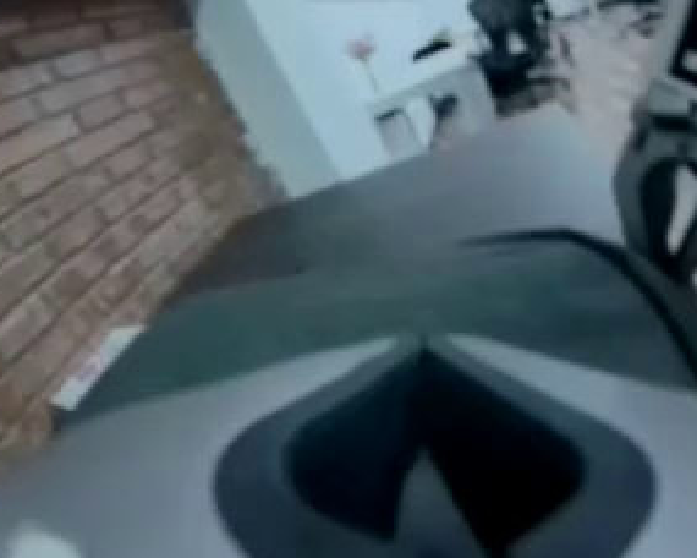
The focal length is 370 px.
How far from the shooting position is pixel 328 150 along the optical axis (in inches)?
40.24

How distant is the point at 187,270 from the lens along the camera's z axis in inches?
31.76

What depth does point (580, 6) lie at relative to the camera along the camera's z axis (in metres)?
3.25

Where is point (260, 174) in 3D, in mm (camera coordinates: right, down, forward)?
(-265, -293, 1052)

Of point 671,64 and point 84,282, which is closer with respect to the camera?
point 671,64

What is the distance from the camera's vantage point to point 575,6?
328.3 centimetres

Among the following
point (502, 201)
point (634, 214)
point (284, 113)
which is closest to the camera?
point (634, 214)

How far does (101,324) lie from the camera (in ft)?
2.08

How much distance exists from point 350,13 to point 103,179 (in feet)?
6.74

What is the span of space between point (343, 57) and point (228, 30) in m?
0.89

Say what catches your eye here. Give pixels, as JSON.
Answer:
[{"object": "backpack", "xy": [463, 277]}]

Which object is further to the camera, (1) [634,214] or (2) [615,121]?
(2) [615,121]

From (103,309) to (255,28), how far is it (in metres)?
0.76

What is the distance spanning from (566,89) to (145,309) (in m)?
2.99

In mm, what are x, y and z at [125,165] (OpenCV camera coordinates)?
(-469, -205, 700)

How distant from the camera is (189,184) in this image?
0.84m

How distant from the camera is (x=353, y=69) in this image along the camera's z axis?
1.56m

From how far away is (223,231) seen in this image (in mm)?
910
